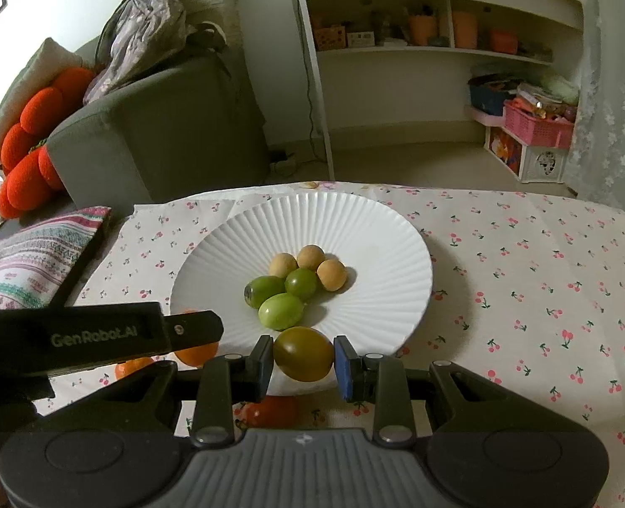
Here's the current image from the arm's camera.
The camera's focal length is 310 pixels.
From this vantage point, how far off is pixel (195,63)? About 0.572 m.
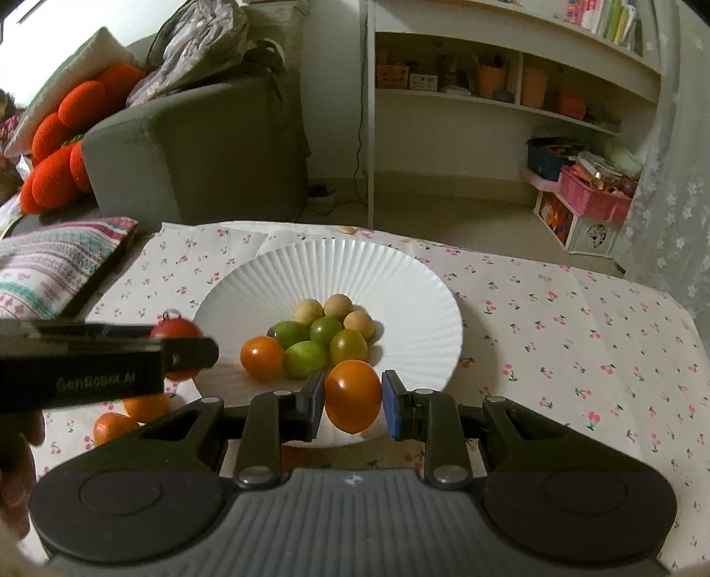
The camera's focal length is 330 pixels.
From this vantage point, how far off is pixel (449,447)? About 0.066 m.
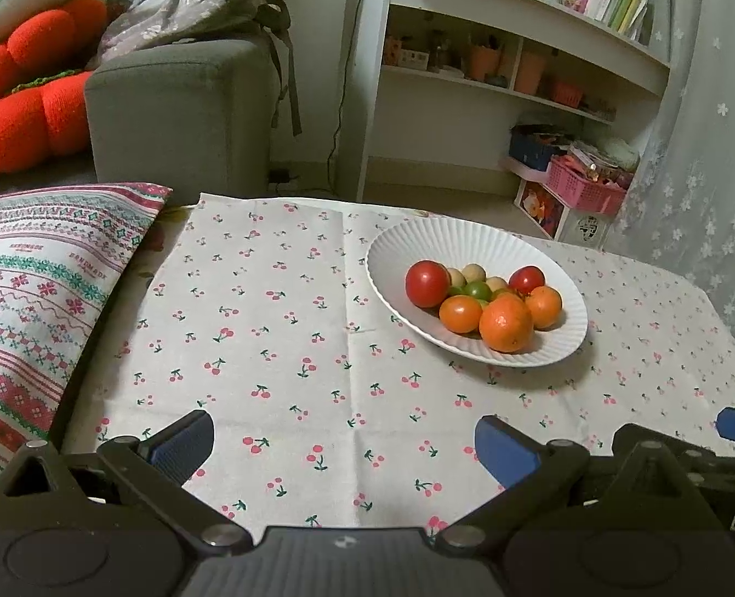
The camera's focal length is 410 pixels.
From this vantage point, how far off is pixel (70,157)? About 0.449 m.
